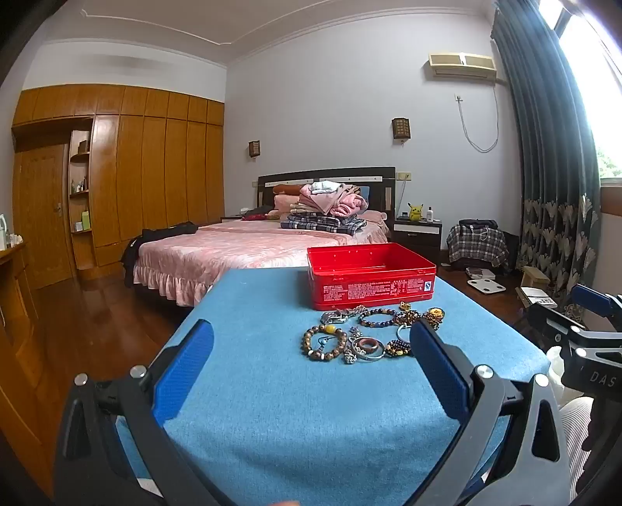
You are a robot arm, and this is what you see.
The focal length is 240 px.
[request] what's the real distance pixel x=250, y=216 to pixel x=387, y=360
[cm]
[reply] 266.1 cm
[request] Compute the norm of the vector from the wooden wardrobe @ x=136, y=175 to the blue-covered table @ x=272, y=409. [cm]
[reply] 337.0 cm
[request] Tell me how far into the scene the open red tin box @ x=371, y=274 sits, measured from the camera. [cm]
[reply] 41.1 cm
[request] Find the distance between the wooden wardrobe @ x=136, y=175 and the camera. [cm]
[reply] 238.1 cm
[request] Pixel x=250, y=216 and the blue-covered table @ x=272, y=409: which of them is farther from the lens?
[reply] Pixel x=250, y=216
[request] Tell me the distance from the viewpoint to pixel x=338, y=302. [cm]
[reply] 41.8 cm
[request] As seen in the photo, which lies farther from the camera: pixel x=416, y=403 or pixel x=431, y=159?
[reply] Pixel x=431, y=159
